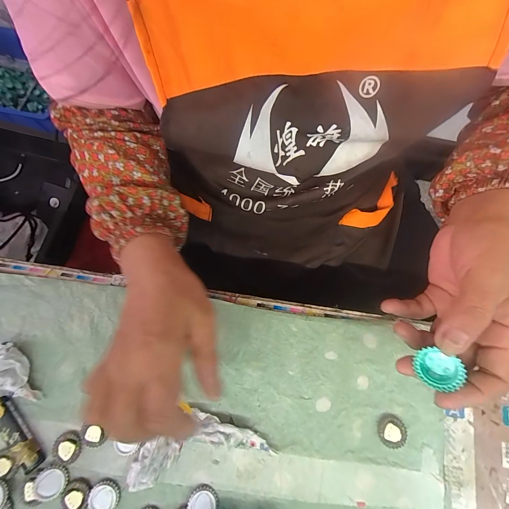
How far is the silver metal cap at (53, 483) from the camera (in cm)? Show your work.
Endpoints: (51, 465), (51, 500)
Real span ≈ 3.4 cm
Span in the image = 500 - 465 = 35 px
Focal length ≈ 260 px
Distance = focal length × real span / span in the image = 260 × 3.4 / 35 = 25.3 cm
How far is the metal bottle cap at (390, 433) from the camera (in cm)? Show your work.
Endpoints: (392, 413), (392, 448)
Real span ≈ 3.6 cm
Span in the image = 448 - 413 = 35 px
Distance = focal length × real span / span in the image = 260 × 3.6 / 35 = 26.7 cm
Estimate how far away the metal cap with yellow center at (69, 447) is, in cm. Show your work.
Endpoints: (67, 430), (67, 465)
Real span ≈ 3.5 cm
Span in the image = 465 - 430 = 35 px
Distance = focal length × real span / span in the image = 260 × 3.5 / 35 = 26.0 cm
